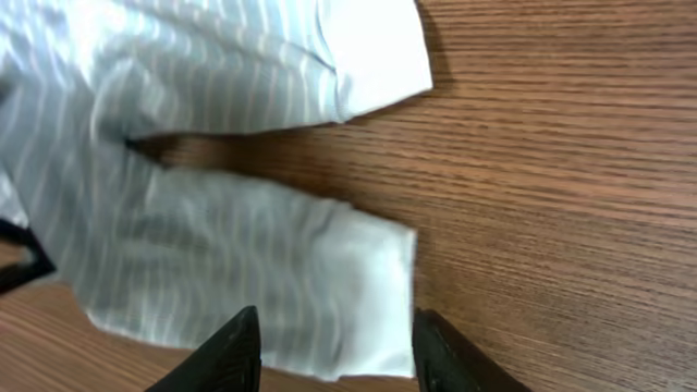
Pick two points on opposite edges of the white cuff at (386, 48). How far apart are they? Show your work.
True size ≈ 3.5 cm
Edges: (335, 60), (424, 41)
Apparent size = √((424 - 335)² + (60 - 41)²) = 91 px
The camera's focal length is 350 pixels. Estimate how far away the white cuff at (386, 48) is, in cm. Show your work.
Distance from the camera = focal length · true size / apparent size = 350 · 3.5 / 91 = 13.5 cm
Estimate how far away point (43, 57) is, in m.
0.21
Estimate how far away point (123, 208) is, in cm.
19.5
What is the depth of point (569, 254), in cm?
12.3
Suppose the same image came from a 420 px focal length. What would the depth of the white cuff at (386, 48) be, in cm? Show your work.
Distance from the camera = focal length · true size / apparent size = 420 · 3.5 / 91 = 16.2 cm
